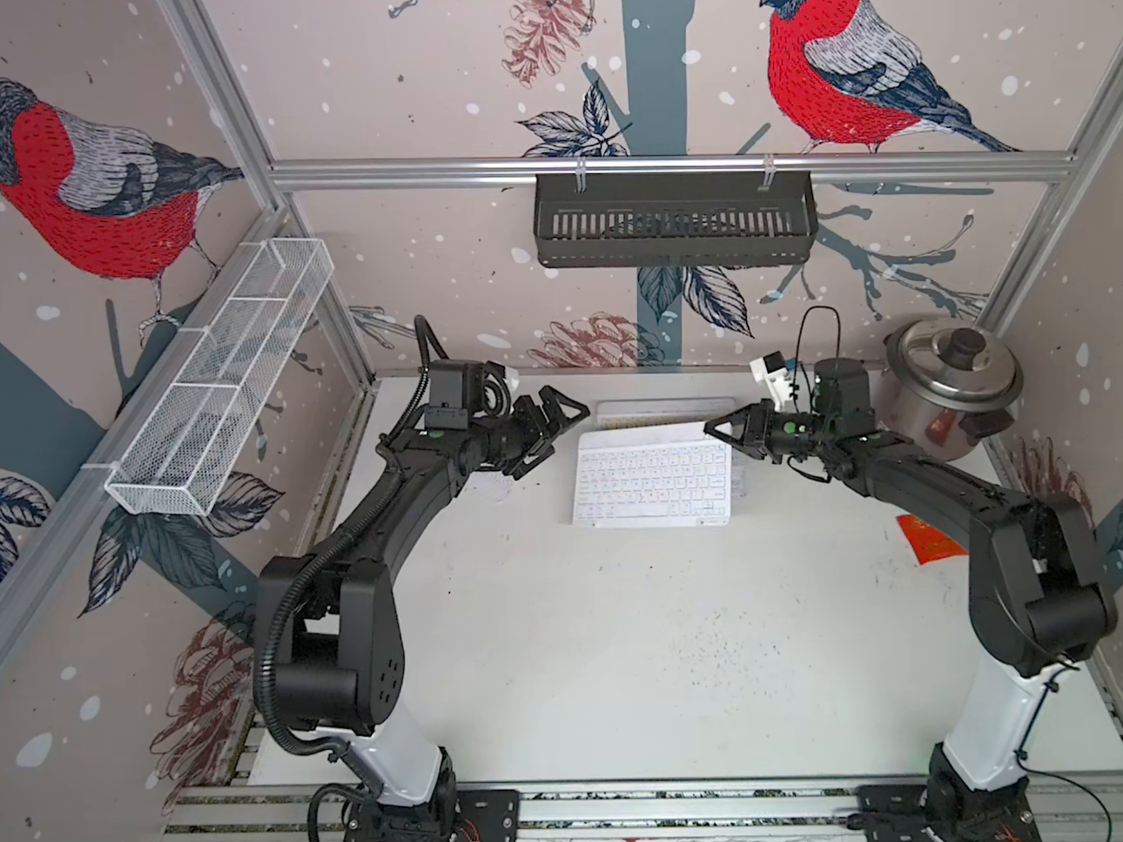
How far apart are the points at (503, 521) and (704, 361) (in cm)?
51.0
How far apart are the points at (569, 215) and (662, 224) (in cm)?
18.2
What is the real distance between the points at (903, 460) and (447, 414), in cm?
50.2
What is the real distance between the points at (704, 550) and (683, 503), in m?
0.141
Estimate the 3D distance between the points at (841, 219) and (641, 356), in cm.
44.1
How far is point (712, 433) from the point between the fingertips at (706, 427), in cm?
1.8
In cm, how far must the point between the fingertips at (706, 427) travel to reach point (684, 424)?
3.1
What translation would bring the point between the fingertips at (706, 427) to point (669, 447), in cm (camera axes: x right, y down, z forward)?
-5.3, 2.8, 0.9
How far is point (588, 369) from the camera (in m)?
1.279
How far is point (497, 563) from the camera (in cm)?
97.4
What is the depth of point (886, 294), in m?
1.156
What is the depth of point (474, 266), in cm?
109.6
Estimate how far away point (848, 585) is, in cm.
94.7
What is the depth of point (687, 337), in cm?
123.2
